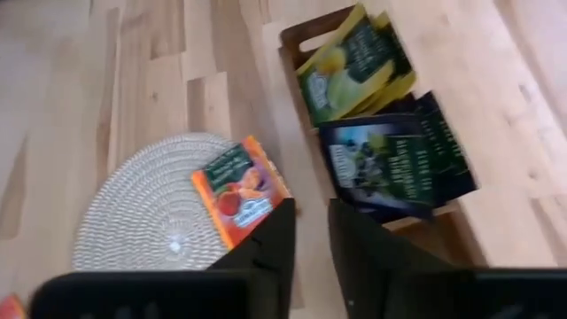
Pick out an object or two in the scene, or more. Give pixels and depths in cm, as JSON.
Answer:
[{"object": "wooden tray", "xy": [301, 40], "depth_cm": 23.9}, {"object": "tea sachets", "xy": [390, 164], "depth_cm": 18.1}]

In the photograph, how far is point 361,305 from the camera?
7.2cm

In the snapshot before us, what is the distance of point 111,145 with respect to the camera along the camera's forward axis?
0.968 feet

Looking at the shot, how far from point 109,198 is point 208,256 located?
119mm

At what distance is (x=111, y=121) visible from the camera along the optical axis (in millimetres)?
305

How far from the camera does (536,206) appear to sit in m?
0.208

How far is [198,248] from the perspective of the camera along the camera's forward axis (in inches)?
9.42

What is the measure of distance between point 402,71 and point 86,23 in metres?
0.394

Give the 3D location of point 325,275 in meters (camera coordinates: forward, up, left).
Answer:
(0.219, -0.088, -0.029)

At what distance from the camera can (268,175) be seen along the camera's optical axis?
24.1 cm

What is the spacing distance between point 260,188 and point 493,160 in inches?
7.31

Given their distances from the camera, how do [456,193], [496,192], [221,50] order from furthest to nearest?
[221,50] > [496,192] > [456,193]

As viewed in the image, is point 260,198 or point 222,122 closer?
point 260,198

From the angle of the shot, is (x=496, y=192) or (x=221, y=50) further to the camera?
(x=221, y=50)

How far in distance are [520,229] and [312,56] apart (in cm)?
20.3

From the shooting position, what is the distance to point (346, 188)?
201 millimetres

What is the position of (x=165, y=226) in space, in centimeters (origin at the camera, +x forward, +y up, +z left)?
(25.1, -5.8, 10.7)

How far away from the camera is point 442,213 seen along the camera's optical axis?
173 millimetres
